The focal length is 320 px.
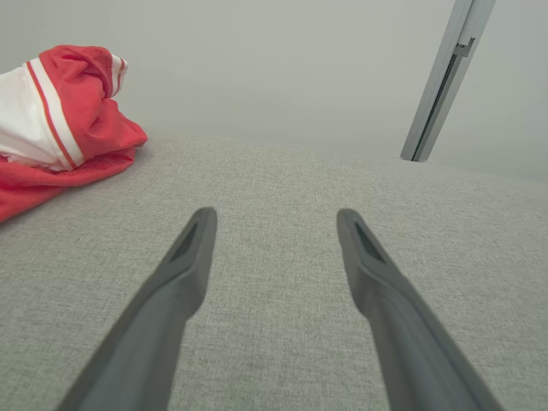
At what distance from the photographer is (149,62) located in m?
0.67

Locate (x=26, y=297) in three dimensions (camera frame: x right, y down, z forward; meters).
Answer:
(-0.146, 0.055, 0.193)

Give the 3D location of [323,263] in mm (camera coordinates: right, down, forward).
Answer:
(36, 42, 232)

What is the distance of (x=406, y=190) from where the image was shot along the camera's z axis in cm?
33.3

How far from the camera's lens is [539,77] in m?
0.59

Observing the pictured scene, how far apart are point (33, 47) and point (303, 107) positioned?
1.951 feet

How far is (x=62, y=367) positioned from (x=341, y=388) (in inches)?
5.57

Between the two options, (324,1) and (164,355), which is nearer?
(164,355)

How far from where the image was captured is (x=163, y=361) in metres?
0.07

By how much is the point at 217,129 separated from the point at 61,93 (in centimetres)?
48.0

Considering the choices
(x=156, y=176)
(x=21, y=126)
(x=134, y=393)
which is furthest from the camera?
(x=156, y=176)

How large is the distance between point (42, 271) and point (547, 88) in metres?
0.85

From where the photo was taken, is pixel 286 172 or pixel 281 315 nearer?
pixel 281 315

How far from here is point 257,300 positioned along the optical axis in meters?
0.20

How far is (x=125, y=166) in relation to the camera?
1.031 feet

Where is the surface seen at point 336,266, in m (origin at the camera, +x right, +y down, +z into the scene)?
(0.046, 0.044, 0.231)

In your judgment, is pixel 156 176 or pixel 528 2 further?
pixel 528 2

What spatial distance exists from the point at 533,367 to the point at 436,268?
8.1 centimetres

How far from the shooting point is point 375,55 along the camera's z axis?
61.2cm

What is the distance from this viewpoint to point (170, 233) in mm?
245

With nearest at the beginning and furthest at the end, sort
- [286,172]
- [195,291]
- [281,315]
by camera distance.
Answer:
[195,291] < [281,315] < [286,172]

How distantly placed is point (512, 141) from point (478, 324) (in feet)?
2.14

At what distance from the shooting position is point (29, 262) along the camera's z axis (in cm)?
21.5
